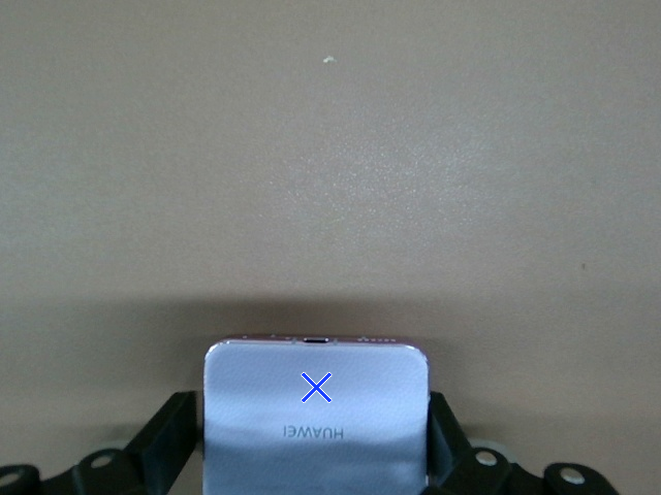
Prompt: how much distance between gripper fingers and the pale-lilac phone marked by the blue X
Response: Roughly 4.4 cm

